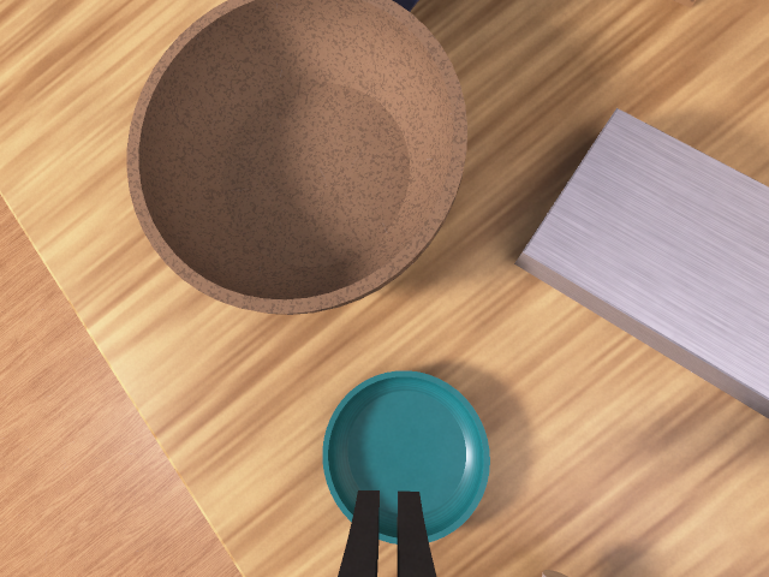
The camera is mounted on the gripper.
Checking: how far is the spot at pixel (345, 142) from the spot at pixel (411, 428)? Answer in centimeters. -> 10.5
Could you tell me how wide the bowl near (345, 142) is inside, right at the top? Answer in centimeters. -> 10.1
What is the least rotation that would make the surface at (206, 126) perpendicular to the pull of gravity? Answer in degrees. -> 47
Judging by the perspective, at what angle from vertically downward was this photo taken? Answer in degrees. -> 11
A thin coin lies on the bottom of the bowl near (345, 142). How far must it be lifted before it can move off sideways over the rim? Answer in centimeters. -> 2.9
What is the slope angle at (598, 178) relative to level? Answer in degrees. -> 0
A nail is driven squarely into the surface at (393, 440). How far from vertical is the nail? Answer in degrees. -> 0
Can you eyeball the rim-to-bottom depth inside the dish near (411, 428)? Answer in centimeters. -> 0.7
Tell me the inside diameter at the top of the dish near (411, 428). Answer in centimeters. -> 5.1
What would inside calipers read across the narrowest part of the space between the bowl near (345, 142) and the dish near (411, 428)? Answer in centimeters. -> 2.7
